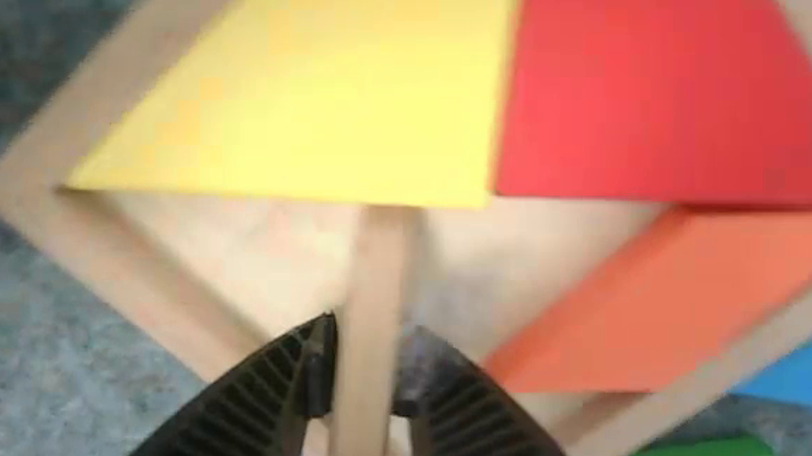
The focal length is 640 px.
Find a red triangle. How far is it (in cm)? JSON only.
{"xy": [633, 54], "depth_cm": 9.7}
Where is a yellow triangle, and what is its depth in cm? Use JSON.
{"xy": [353, 66], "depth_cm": 9.7}
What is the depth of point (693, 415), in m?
0.136
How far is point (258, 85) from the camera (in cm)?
9.8
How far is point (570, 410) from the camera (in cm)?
13.0
